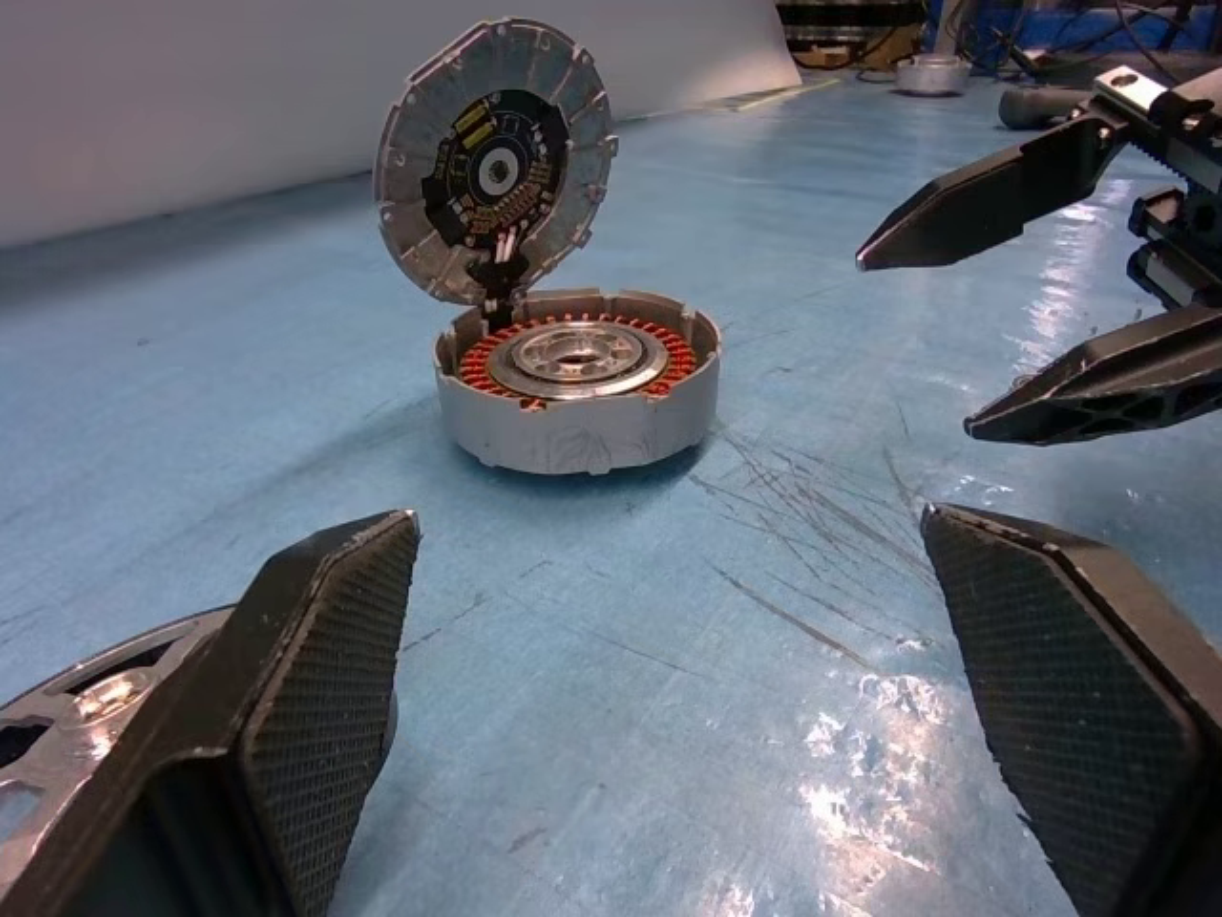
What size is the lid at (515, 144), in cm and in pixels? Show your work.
True size ~ 8.8 cm
Edges: (389, 246), (599, 78)
Size in pixels = sqrt((599 - 389)**2 + (246 - 78)**2) = 269 px
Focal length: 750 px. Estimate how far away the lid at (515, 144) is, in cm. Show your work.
Distance from the camera = focal length * true size / size in pixels = 750 * 8.8 / 269 = 24.5 cm
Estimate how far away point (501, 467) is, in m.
0.240
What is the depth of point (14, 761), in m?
0.120
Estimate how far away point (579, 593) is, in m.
0.189
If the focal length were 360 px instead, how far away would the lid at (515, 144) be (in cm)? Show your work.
Distance from the camera = focal length * true size / size in pixels = 360 * 8.8 / 269 = 11.8 cm
